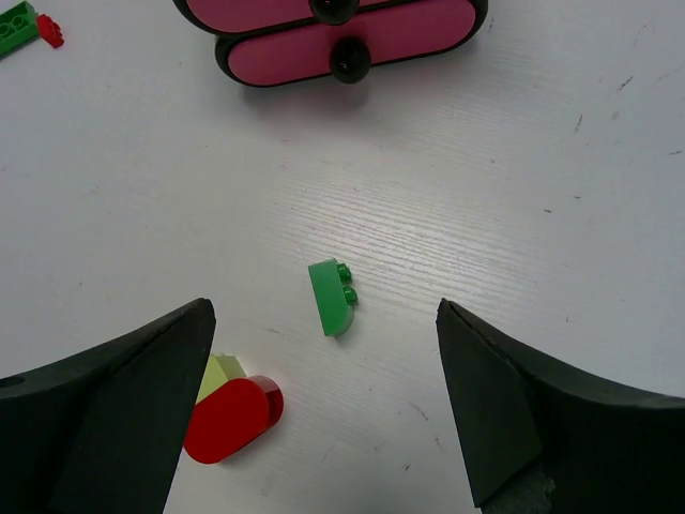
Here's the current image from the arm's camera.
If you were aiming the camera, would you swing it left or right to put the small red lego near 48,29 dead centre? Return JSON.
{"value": "left"}
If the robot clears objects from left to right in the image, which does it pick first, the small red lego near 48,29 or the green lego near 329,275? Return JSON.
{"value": "the small red lego"}
